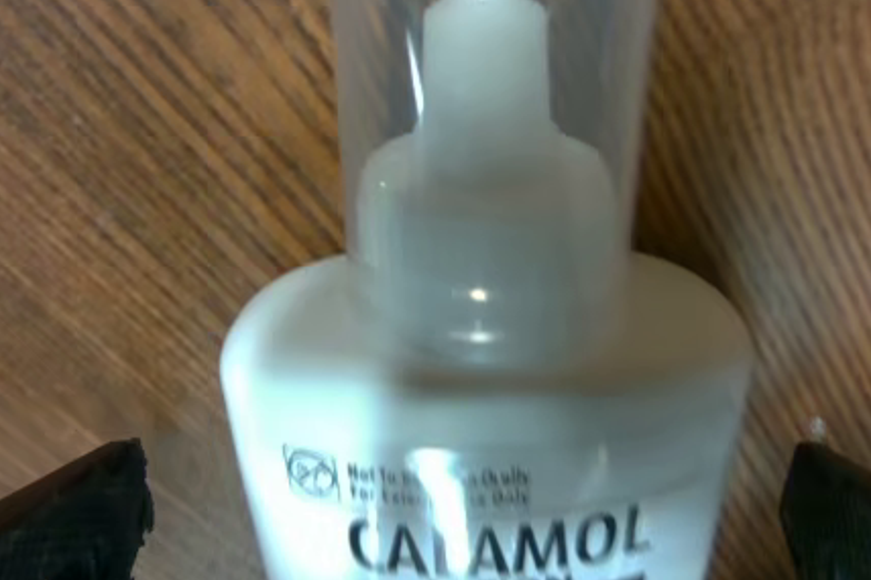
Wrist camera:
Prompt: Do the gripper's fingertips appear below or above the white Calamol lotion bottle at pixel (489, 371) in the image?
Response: Below

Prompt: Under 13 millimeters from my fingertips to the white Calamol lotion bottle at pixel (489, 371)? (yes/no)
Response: No

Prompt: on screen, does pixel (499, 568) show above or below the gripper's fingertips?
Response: Below

